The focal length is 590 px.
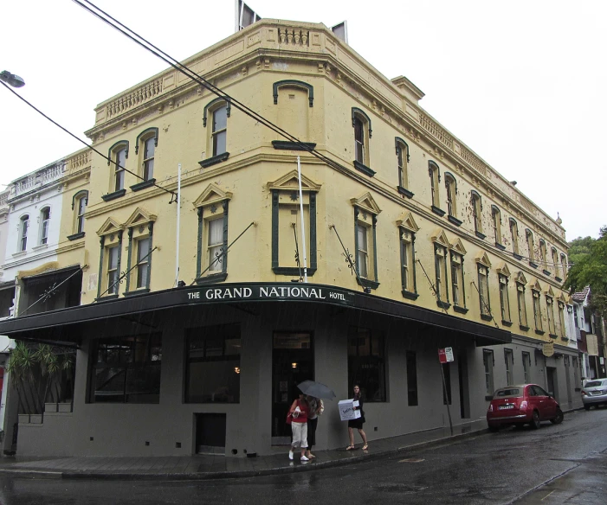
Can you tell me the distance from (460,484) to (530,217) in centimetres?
2684

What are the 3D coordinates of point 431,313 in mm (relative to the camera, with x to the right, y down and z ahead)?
(3874, 1845, 17984)

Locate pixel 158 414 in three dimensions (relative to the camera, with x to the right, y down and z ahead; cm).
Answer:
(-426, 475, 1741)

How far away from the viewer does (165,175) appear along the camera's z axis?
19375 mm

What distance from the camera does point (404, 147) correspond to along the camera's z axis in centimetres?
2162

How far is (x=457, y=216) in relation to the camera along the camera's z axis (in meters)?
25.1

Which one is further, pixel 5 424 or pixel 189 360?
pixel 5 424

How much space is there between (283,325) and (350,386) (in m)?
3.12

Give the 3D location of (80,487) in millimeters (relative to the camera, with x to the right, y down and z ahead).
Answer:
(-4705, 4952, 12531)

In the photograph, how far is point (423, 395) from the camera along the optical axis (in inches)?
814

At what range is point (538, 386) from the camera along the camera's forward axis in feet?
69.8

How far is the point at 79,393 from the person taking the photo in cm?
2025

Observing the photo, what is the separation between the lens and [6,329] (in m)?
18.7

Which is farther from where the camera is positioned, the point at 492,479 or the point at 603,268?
the point at 603,268

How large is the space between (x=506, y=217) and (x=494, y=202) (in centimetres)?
185

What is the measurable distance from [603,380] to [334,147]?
21.7m

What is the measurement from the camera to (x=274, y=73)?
57.5 ft

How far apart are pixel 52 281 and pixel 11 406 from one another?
5.35 meters

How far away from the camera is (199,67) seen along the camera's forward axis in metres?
19.3

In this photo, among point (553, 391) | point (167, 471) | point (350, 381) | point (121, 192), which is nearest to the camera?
point (167, 471)

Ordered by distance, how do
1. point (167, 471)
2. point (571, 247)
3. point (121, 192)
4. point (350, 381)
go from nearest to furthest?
point (167, 471) < point (350, 381) < point (121, 192) < point (571, 247)

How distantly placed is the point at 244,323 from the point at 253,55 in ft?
25.8

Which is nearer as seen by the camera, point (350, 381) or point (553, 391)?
point (350, 381)
